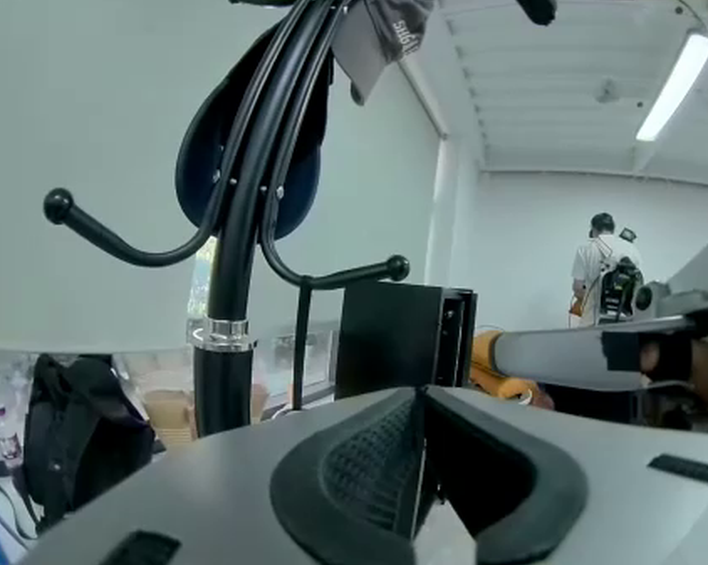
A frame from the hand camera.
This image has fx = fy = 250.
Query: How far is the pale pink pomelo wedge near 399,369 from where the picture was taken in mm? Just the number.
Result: can't see any pale pink pomelo wedge
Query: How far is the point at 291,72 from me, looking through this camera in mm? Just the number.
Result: 200
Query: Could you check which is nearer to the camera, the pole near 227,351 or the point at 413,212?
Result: pole near 227,351
